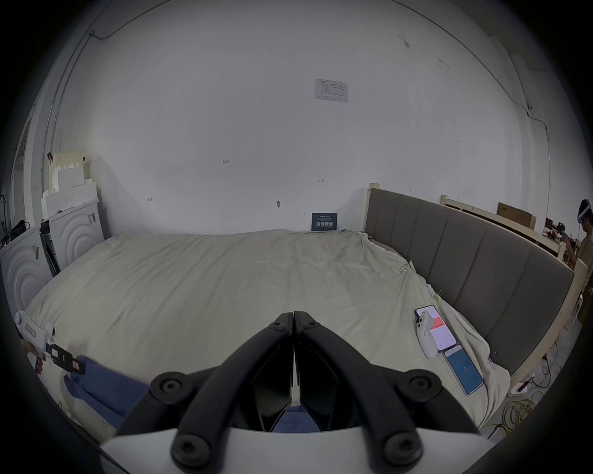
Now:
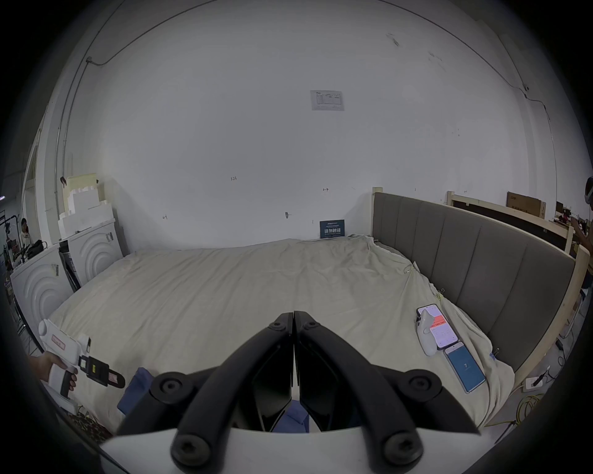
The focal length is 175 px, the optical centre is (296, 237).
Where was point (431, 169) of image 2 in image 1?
[428, 171]
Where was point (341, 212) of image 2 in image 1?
[334, 205]
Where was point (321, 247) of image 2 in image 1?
[312, 239]
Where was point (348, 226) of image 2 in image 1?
[340, 221]
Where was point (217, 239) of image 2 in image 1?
[204, 225]
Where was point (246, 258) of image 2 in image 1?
[233, 247]
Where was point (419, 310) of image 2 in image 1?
[417, 311]
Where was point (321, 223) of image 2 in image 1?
[314, 215]
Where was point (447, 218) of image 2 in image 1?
[450, 219]
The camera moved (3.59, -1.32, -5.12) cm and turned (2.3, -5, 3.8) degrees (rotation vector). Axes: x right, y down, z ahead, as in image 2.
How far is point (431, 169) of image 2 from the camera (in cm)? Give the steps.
In image 1: (428, 171)
Lens distortion: too large to triangulate
Estimated depth ≈ 109.8 cm
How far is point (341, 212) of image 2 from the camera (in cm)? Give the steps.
In image 1: (334, 205)
Lens distortion: small
With the camera's turn undone = (334, 205) rotated by (-2.3, 5, -3.8) degrees = (348, 209)
Shift in x = 348 − 341 = 7 px, too small to triangulate
Estimated depth ≈ 119.5 cm
